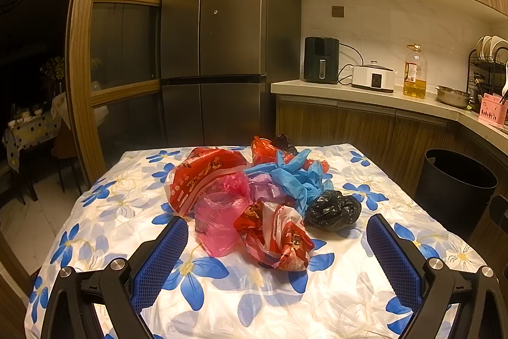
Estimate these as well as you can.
Please work out how wide the crumpled black bag seen at (332, 210) is. Round it.
Answer:
About 3in
